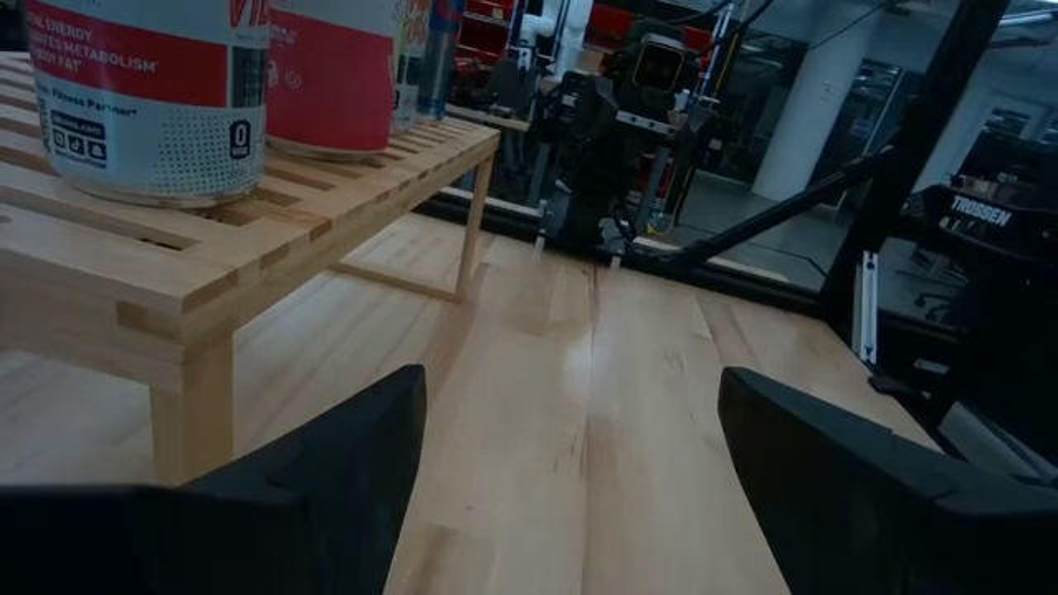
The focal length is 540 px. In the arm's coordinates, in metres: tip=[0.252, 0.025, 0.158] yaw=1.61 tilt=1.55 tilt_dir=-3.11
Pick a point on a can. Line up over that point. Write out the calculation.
Can: at (149, 66)
Going straight down, the gripper lands: below the image
Offset right in the image ≈ -0.122 m
Offset up in the image ≈ 0.056 m
Image right, in the arm's axes = (cos(yaw), sin(yaw)) = (cos(1.61), sin(1.61)) = (-0.039, 0.999)
Image up, in the arm's axes = (-sin(yaw), cos(yaw)) = (-0.999, -0.039)
Move = offset right · image right + offset up · image up = -0.122 · (-0.039, 0.999) + 0.056 · (-0.999, -0.039) = (-0.051, -0.124) m
Target = tip + move = (0.252, 0.025) + (-0.051, -0.124) = (0.201, -0.099) m
Length of the move = √((-0.051)² + (-0.124)²) = 0.134 m
Lined up before the move (within 0.02 m)? 0.134 ≥ 0.02, so no
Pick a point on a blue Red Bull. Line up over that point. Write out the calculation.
Blue Red Bull: at (435, 98)
Going straight down, the gripper lands: below the image
Offset right in the image ≈ -0.095 m
Offset up in the image ≈ 0.341 m
Image right, in the arm's axes = (cos(yaw), sin(yaw)) = (cos(1.61), sin(1.61)) = (-0.039, 0.999)
Image up, in the arm's axes = (-sin(yaw), cos(yaw)) = (-0.999, -0.039)
Move = offset right · image right + offset up · image up = -0.095 · (-0.039, 0.999) + 0.341 · (-0.999, -0.039) = (-0.337, -0.108) m
Target = tip + move = (0.252, 0.025) + (-0.337, -0.108) = (-0.085, -0.083) m
Length of the move = √((-0.337)² + (-0.108)²) = 0.354 m
Lined up before the move (within 0.02 m)? 0.354 ≥ 0.02, so no
